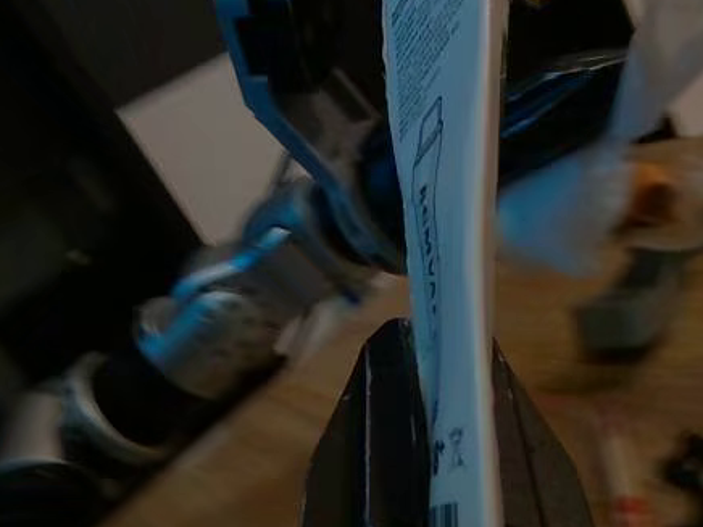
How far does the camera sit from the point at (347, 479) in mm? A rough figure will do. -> 71
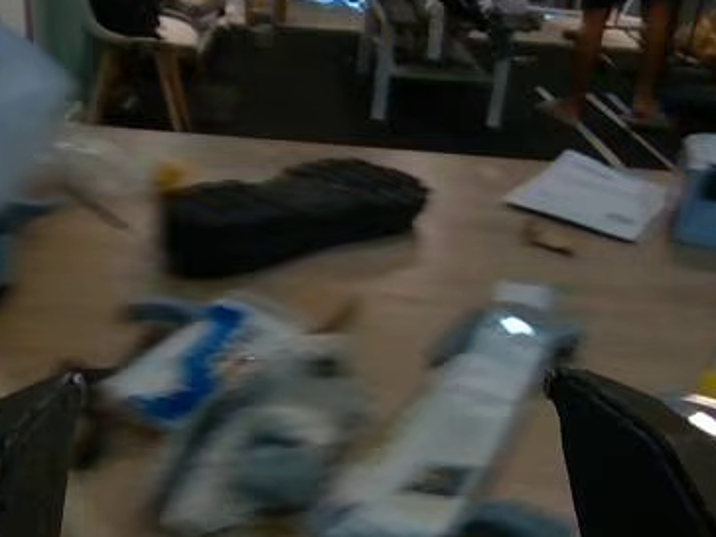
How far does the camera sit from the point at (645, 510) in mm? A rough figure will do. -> 86
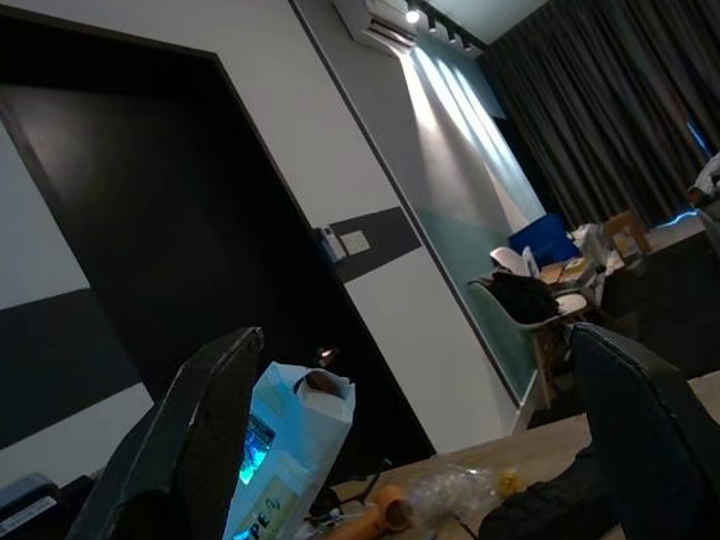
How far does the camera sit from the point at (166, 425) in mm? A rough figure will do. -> 73
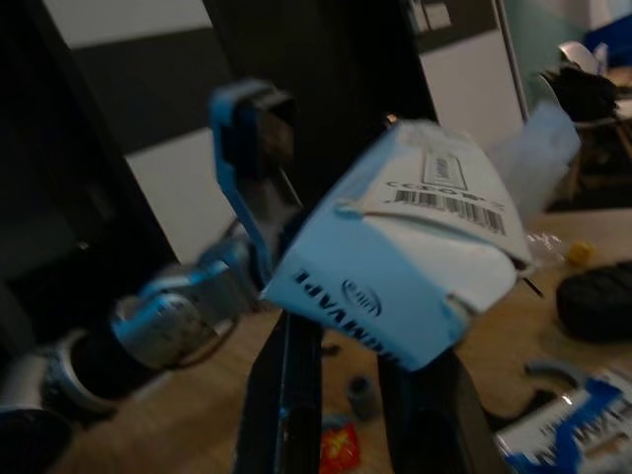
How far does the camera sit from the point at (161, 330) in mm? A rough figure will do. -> 268
